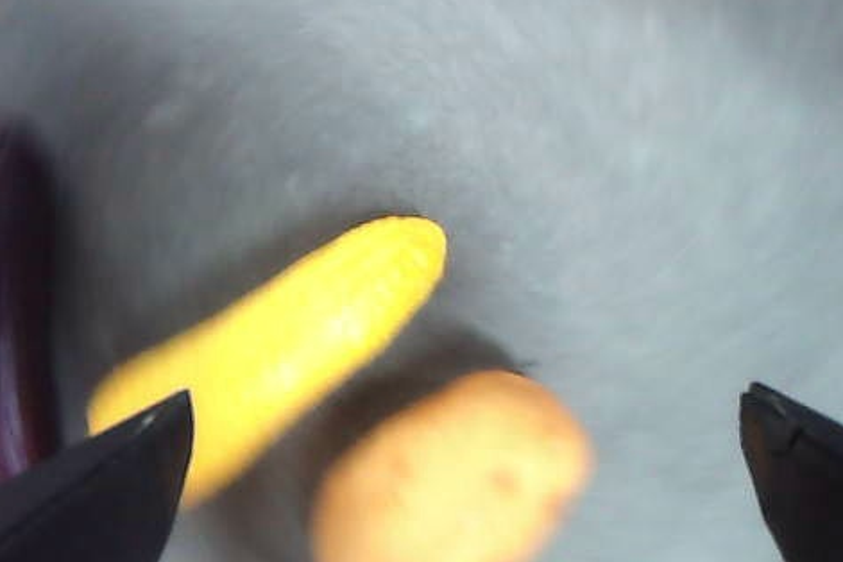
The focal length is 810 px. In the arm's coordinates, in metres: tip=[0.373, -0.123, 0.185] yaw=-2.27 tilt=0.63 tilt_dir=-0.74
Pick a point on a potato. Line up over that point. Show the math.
Potato: at (448, 500)
Where the gripper would land: (458, 441)
Offset right in the image ≈ -0.003 m
Offset up in the image ≈ -0.017 m
Image right, in the arm's axes = (cos(yaw), sin(yaw)) = (cos(-2.27), sin(-2.27)) = (-0.644, -0.765)
Image up, in the arm's axes = (-sin(yaw), cos(yaw)) = (0.765, -0.644)
Move = offset right × image right + offset up × image up = -0.003 × (-0.644, -0.765) + (-0.017) × (0.765, -0.644) = (-0.011, 0.013) m
Target = tip + move = (0.373, -0.123) + (-0.011, 0.013) = (0.362, -0.110) m
Length of the move = √((-0.011)² + 0.013²) = 0.017 m
Lined up to begin with (within 0.02 m)? 0.017 < 0.02, so yes
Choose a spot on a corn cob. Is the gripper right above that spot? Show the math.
Corn cob: at (287, 339)
Where the gripper would land: (458, 441)
Offset right in the image ≈ -0.056 m
Offset up in the image ≈ 0.034 m
Image right, in the arm's axes = (cos(yaw), sin(yaw)) = (cos(-2.27), sin(-2.27)) = (-0.644, -0.765)
Image up, in the arm's axes = (-sin(yaw), cos(yaw)) = (0.765, -0.644)
Move = offset right × image right + offset up × image up = -0.056 × (-0.644, -0.765) + 0.034 × (0.765, -0.644) = (0.062, 0.021) m
Target = tip + move = (0.373, -0.123) + (0.062, 0.021) = (0.435, -0.102) m
Length of the move = √(0.062² + 0.021²) = 0.065 m
Lined up (within 0.02 m)? 0.065 ≥ 0.02, so no
